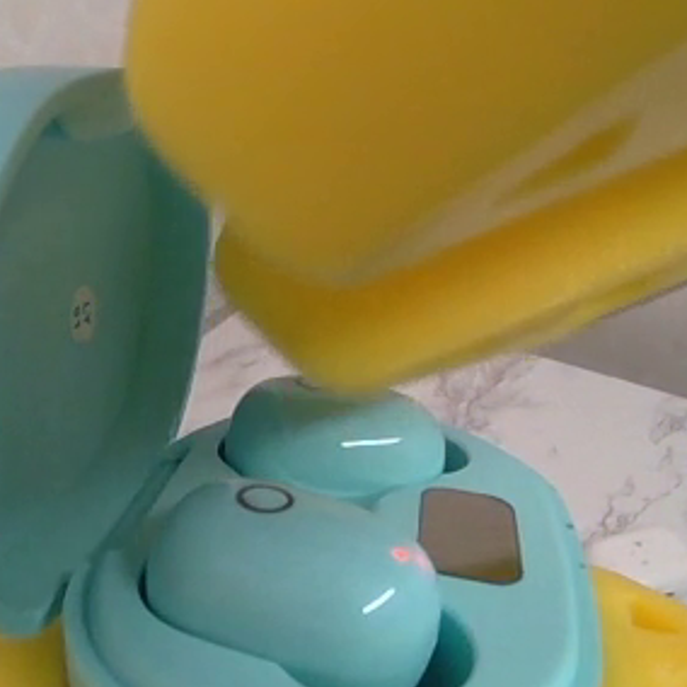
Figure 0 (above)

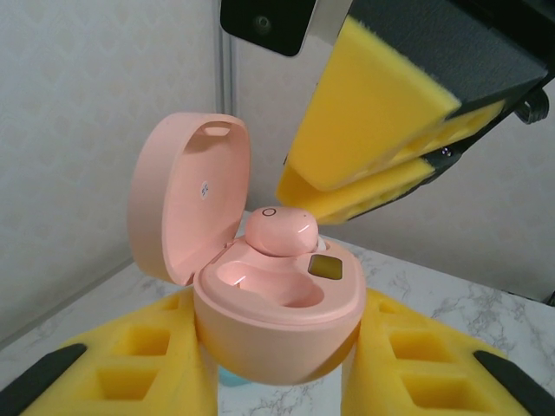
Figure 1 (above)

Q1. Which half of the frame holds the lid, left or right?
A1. left

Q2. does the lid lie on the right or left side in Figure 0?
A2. left

